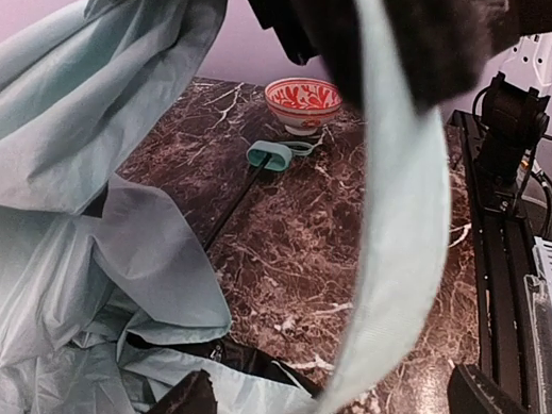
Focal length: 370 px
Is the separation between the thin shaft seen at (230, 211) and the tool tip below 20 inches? Yep.
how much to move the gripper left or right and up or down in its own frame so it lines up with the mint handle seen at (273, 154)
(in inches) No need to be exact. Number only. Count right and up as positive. (-3, -2)
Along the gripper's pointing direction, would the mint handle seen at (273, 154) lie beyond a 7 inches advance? Yep.
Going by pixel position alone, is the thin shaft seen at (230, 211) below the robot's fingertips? Nope.
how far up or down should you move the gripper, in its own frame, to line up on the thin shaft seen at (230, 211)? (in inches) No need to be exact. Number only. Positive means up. -3
